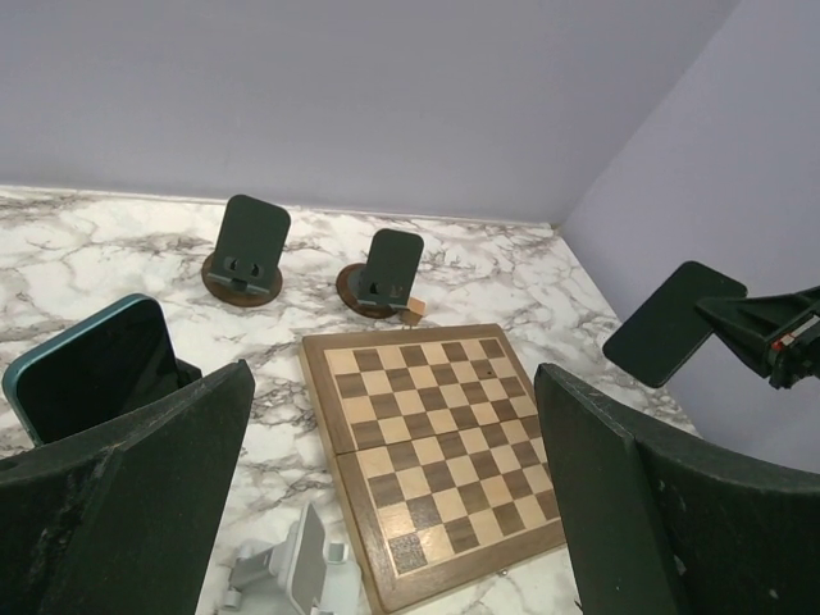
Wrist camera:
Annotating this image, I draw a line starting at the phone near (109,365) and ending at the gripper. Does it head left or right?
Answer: Right.
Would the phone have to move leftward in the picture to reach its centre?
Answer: No.
